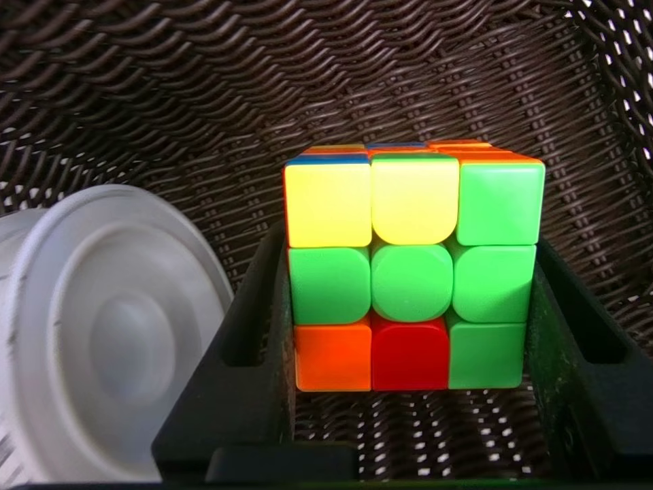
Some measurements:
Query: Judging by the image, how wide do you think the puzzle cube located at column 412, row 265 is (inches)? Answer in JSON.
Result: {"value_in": 0.8}
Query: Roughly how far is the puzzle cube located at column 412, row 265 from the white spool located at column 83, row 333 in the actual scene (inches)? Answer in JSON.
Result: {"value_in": 3.5}
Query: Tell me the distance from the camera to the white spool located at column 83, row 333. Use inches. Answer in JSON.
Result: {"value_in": 4.5}
